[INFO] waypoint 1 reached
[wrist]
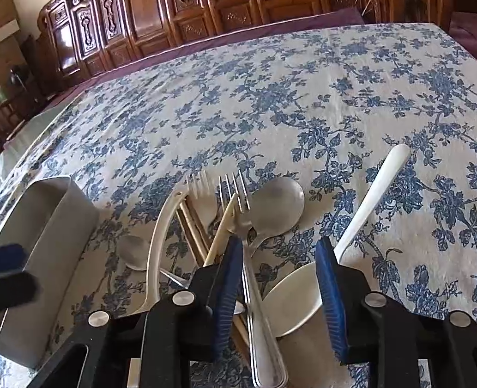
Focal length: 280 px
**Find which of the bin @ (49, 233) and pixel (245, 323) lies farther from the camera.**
bin @ (49, 233)

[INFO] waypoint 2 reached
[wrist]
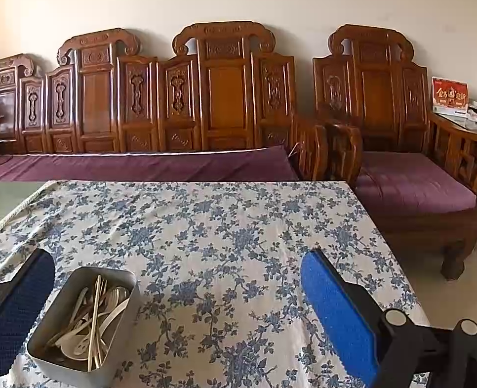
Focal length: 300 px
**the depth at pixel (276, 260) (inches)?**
23.7

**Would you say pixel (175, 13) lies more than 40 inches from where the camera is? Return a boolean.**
true

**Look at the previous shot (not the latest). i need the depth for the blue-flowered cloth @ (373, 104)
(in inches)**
11.2

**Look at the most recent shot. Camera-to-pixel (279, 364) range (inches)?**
15.3

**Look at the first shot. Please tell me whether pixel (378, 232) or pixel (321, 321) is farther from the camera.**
pixel (378, 232)

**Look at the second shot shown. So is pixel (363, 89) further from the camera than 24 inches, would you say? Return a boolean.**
true

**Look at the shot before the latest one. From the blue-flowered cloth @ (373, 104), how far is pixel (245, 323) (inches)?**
10.4

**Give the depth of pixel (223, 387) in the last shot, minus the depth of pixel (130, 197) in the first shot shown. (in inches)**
1.8

